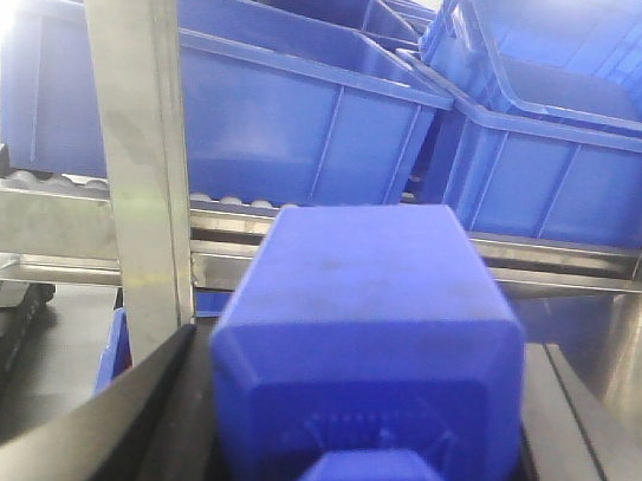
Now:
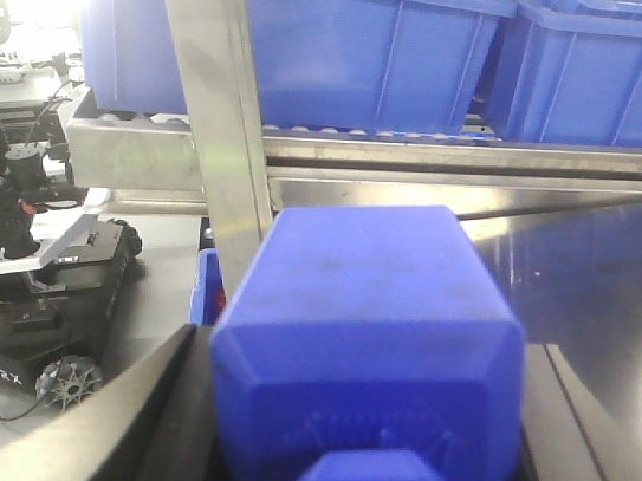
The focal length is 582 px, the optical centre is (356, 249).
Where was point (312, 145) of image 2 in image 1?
[242, 219]
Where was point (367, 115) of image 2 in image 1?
[302, 189]
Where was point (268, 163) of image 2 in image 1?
[193, 236]
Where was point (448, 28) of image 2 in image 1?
[387, 115]
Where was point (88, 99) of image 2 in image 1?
[0, 157]
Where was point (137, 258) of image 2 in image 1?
[48, 305]
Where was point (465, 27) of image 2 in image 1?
[403, 116]
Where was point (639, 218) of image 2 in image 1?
[561, 312]
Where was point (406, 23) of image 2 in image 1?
[346, 106]
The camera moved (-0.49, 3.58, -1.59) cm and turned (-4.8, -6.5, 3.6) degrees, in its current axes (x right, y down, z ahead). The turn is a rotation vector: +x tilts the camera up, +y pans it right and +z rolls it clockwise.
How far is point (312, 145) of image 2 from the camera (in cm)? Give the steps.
Match in image 1: (242, 219)
Lens distortion: small
Corrected for the turn = (242, 219) rotated by (4.8, 6.5, -3.6) degrees = (306, 176)
Disparity in y = 176 - 145 = 31 px
Pixels from centre = 176 - 249 = -73 px
Depth = (focal length · move down - pixels from centre · move ahead) / disparity = (582 · 3.58 - (-73) · (-1.59)) / 31 = (2083.56 - 116.07) / 31 = 1967.49 / 31 = 63.5 cm
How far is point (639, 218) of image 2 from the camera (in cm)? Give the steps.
Match in image 1: (561, 312)
Lens distortion: small
Corrected for the turn = (561, 312) rotated by (4.8, 6.5, -3.6) degrees = (640, 249)
Disparity in y = 249 - 218 = 31 px
Pixels from centre = 249 - 249 = 0 px
Depth = (focal length · move down - pixels from centre · move ahead) / disparity = (582 · 3.58 - 0 · (-1.59)) / 31 = (2083.56 - 0) / 31 = 2083.56 / 31 = 67.2 cm
